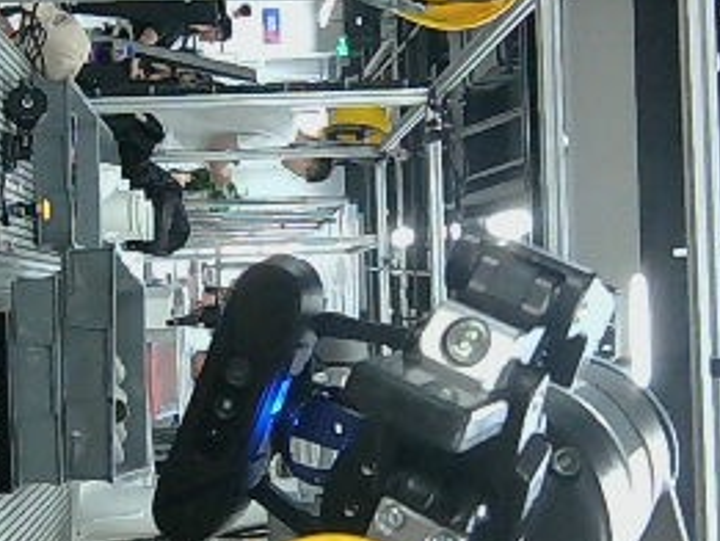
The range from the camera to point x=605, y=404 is four hundred thirteen millimetres.
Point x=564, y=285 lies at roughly two hundred thirty-nine millimetres from the camera.
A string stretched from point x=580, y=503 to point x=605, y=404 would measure one hundred sixteen millimetres.
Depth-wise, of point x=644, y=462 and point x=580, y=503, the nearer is point x=580, y=503.
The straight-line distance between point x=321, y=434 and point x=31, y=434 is one thousand eight hundred fifty-five millimetres.
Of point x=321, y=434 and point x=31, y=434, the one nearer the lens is point x=321, y=434.
